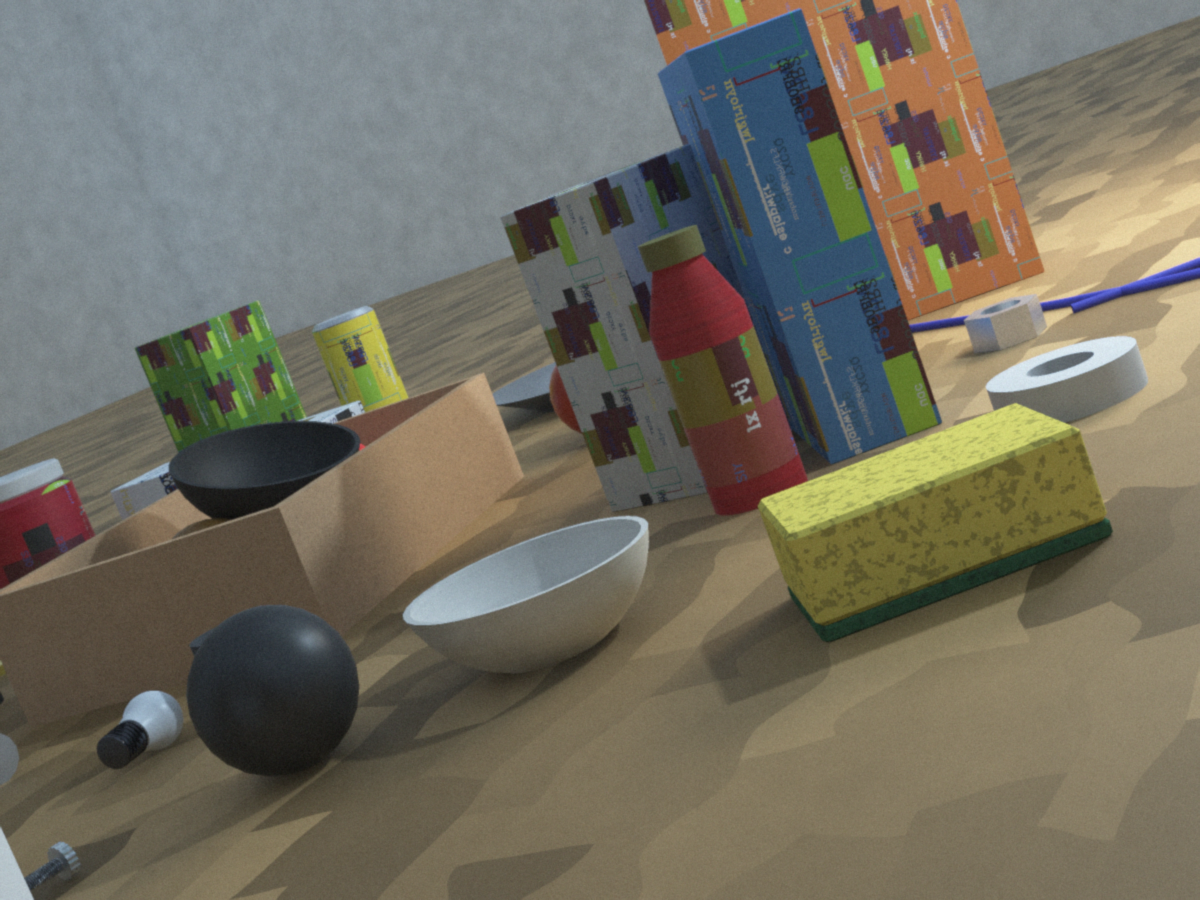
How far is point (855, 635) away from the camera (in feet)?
1.93

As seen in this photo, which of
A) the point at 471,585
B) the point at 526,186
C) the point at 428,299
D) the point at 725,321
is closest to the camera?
the point at 471,585

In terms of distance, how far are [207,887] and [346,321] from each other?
824 millimetres

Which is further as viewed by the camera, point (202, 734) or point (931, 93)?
point (931, 93)

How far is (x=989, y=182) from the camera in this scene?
1167 millimetres

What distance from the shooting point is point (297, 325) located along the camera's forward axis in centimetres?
518.4

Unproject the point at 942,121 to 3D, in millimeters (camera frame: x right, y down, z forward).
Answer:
(233, -224, 1161)

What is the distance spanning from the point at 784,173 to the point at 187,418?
776 mm

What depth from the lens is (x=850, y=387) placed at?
84.2 centimetres

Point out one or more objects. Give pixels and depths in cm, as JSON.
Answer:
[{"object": "box", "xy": [801, 237], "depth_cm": 82.9}, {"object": "bottle", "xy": [718, 377], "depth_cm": 80.5}]

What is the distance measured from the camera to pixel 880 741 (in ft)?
1.61

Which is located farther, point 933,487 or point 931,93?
point 931,93

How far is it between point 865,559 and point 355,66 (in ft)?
14.49

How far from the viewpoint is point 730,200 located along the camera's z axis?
0.85m

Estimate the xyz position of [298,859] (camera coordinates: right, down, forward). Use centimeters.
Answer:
(-10.1, 13.8, 57.3)

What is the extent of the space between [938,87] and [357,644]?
0.58 m

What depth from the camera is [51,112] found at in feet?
16.52

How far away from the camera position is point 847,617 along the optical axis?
1.931ft
